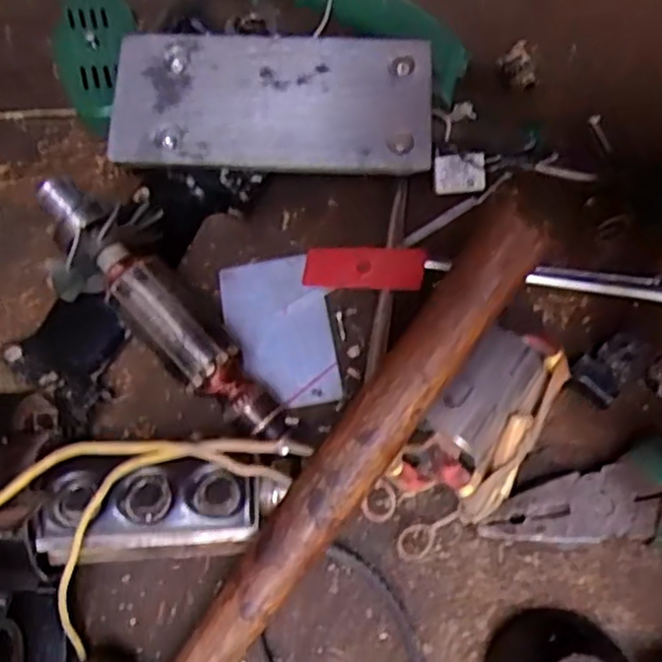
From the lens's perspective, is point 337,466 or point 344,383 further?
point 344,383

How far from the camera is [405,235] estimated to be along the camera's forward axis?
1.185ft

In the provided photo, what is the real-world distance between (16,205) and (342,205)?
0.18m

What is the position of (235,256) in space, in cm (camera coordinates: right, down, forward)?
(-5.0, -3.9, 36.1)

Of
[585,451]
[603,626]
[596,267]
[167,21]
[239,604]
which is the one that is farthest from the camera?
[167,21]

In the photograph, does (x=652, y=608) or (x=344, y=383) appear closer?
(x=652, y=608)

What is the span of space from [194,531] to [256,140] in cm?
19.9

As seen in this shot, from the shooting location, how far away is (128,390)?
1.063 feet

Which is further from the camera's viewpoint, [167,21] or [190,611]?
[167,21]

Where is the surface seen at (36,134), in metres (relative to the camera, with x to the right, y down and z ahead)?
(-0.175, -0.117, 0.412)

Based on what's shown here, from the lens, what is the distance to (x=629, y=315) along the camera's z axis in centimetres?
33.6

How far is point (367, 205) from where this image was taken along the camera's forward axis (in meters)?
0.37

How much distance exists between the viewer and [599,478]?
0.28 m

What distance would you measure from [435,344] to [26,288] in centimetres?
22.5

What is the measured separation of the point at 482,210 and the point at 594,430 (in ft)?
0.42

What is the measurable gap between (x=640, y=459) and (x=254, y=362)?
0.17 m

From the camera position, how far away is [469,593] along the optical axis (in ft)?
0.92

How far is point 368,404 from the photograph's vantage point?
0.25 m

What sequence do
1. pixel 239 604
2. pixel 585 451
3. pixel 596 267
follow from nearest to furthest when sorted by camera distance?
pixel 239 604 < pixel 585 451 < pixel 596 267

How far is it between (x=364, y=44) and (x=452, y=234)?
11.4 cm

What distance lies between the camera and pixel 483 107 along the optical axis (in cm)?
39.2

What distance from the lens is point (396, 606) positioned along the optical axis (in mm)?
273

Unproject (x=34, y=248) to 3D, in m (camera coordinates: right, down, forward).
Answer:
(-0.158, -0.044, 0.370)
